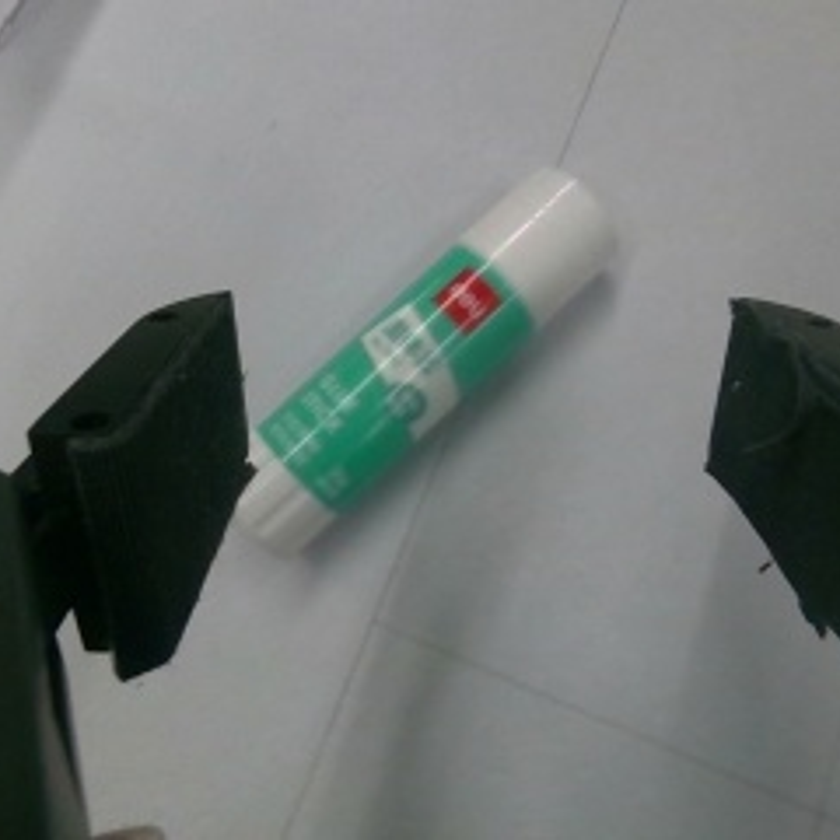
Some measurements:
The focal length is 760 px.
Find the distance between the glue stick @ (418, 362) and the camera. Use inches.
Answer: ~5.9 inches
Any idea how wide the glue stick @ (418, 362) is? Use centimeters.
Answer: ~2.3 centimeters
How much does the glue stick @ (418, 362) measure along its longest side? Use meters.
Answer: ~0.096 meters
